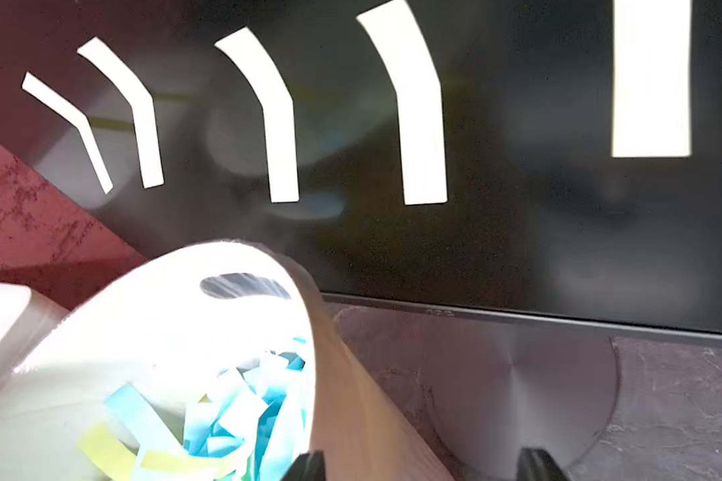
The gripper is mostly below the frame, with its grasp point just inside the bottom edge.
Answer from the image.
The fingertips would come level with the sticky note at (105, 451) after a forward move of 16 centimetres.
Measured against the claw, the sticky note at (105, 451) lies left.
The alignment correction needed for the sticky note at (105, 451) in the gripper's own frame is 23 centimetres to the left and 20 centimetres down.
